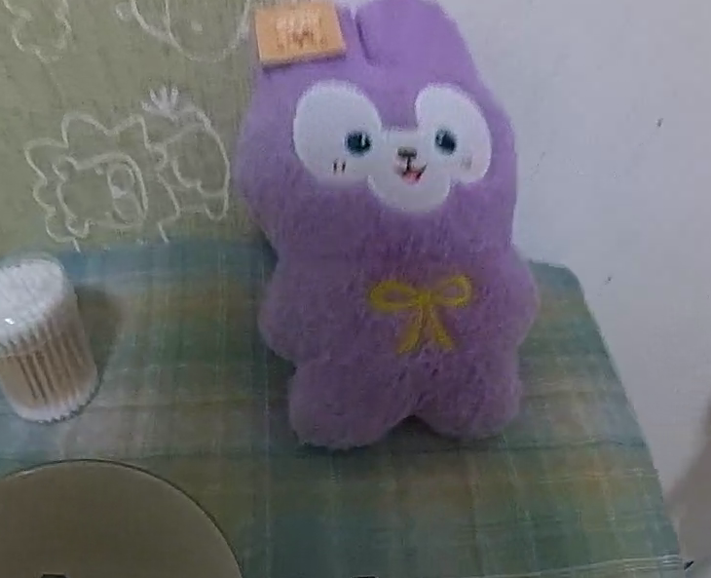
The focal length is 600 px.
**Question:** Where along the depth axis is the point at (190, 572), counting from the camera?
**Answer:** The camera is 170 millimeters from the point at (190, 572).

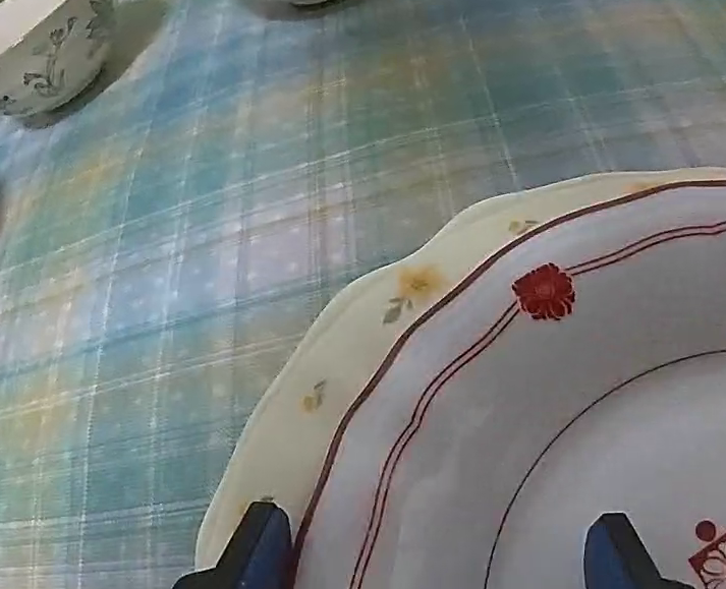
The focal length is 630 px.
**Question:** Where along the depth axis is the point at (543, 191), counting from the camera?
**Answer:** The camera is 151 millimeters from the point at (543, 191).

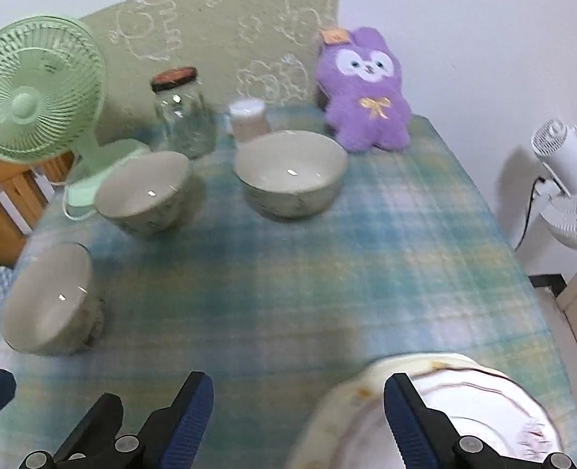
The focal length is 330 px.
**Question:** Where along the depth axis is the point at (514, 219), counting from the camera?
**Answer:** The camera is 811 millimeters from the point at (514, 219).

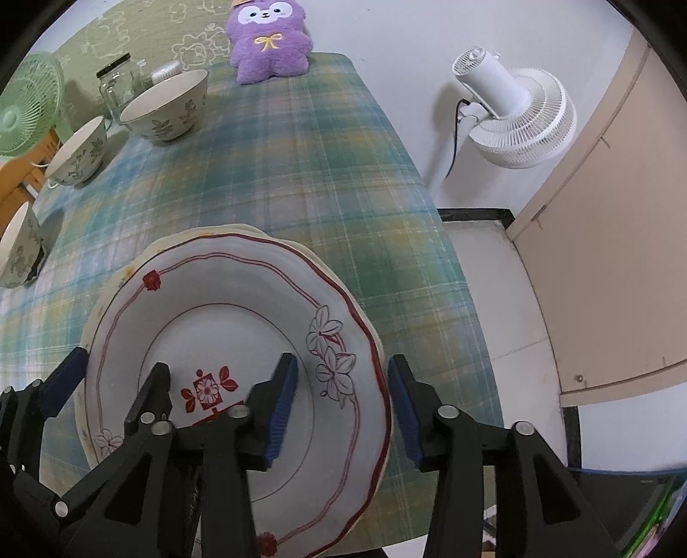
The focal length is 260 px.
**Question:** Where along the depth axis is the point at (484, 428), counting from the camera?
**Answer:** The camera is 70 millimeters from the point at (484, 428).

